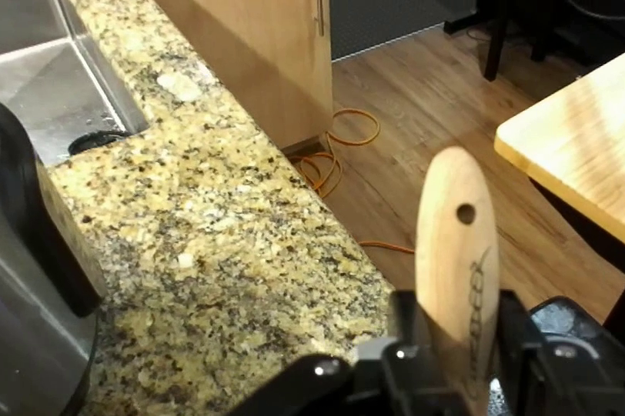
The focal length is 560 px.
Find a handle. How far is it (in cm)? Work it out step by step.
Pixel: (456, 252)
Opposite edges: (416, 289), (499, 289)
Size in the image = 499 - 416 = 83 px
Physical size ≈ 2.2 cm
Distance from the camera = focal length · physical size / size in the image = 560 · 2.2 / 83 = 14.8 cm
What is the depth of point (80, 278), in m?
0.332
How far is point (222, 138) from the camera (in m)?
0.561
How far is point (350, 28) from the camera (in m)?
2.241
